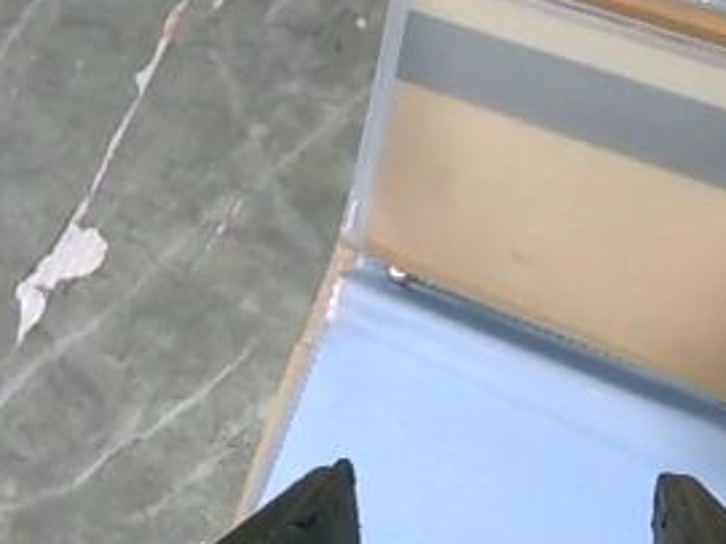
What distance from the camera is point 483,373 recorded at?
0.222 metres

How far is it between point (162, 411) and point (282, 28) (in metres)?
0.088

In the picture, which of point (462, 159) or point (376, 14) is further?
point (376, 14)

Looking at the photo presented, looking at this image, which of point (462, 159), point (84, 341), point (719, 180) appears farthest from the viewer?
point (84, 341)

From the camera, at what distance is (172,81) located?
27.2 cm

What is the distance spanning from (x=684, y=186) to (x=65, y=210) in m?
0.152

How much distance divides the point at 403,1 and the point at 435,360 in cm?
6.7

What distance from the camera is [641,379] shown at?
0.208 m

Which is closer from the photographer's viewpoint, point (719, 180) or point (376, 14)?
point (719, 180)

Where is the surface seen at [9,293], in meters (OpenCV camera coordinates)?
(-0.082, 0.006, 0.289)

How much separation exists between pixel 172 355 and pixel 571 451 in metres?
0.097

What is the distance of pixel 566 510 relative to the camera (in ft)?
0.688

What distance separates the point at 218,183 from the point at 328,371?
0.053 metres

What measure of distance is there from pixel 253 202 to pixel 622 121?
0.306ft

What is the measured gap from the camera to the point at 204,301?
0.862ft

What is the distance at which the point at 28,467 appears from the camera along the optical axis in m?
0.282

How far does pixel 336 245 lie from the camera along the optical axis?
0.248 m

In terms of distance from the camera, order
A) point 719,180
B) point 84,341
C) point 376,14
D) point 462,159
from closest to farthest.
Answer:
1. point 719,180
2. point 462,159
3. point 376,14
4. point 84,341

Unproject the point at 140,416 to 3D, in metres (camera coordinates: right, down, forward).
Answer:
(-0.048, 0.033, 0.268)

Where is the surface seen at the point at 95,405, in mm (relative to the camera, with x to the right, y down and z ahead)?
(-59, 31, 274)

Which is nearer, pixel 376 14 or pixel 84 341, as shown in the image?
pixel 376 14

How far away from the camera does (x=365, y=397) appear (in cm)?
23.2

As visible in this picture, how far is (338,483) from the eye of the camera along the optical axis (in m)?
0.140
